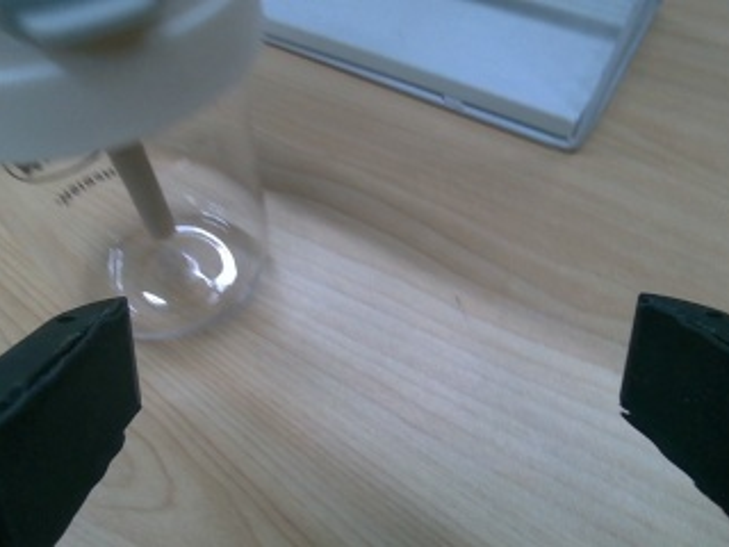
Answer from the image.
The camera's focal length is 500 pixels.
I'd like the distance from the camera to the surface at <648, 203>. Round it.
21cm.

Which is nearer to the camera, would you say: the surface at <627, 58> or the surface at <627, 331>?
The surface at <627, 331>.

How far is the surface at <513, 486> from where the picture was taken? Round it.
14cm.

